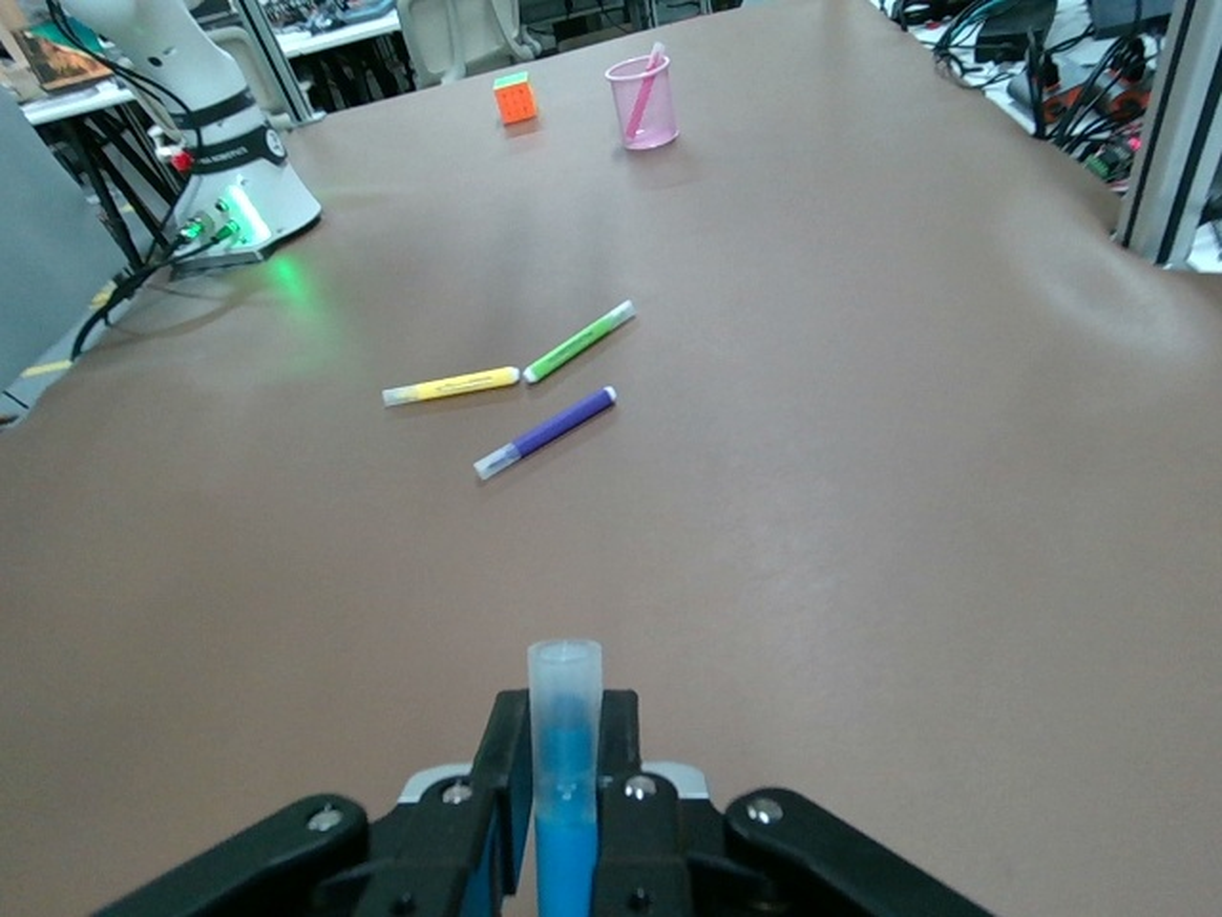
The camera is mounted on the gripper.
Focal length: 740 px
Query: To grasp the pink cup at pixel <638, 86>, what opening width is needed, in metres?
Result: I'd say 0.076 metres.
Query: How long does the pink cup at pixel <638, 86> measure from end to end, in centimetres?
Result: Looks like 12.8 centimetres.
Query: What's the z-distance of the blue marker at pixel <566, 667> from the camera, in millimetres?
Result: Depth: 148 millimetres.
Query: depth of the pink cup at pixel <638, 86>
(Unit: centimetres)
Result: The depth is 99.3 centimetres.
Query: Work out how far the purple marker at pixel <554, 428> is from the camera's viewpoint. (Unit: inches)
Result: The depth is 23.7 inches.
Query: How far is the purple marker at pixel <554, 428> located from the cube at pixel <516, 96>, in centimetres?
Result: ~91.2 centimetres
